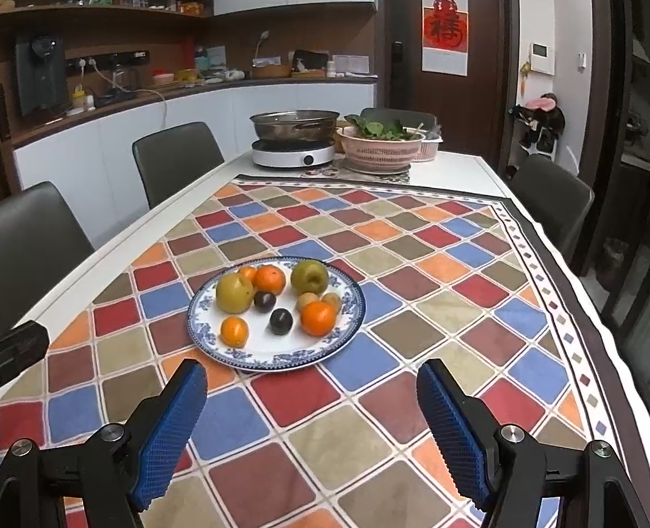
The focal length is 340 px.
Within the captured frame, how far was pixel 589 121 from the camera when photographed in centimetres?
135.9

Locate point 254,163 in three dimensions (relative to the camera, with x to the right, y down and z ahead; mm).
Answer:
(-216, -310, 1019)

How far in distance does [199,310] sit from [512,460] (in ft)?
1.307

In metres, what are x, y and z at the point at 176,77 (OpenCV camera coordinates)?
(-0.932, -1.199, 1.818)

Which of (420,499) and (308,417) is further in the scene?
(308,417)

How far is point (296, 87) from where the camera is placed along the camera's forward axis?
191.8cm

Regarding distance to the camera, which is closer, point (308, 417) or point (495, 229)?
point (308, 417)

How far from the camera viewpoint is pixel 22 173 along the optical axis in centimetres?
71.0

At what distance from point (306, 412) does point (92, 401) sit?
23.2cm

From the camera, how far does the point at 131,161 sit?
1.211 metres

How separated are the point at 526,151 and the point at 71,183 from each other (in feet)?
7.825

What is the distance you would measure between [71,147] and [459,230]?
1.198 metres

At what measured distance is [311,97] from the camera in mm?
1936

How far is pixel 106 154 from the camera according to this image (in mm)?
1065

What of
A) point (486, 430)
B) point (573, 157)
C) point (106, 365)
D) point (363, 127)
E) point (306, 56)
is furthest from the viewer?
point (306, 56)

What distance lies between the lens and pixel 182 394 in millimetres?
93

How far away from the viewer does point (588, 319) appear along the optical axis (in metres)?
0.394

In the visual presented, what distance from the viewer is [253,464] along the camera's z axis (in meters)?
0.251

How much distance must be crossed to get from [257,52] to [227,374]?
2.369m

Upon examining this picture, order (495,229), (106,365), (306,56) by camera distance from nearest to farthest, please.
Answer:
(106,365) < (495,229) < (306,56)

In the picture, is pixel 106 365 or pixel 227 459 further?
pixel 106 365

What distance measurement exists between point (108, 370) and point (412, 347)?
1.154ft

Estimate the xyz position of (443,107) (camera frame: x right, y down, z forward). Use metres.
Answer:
(0.865, -1.131, 2.209)
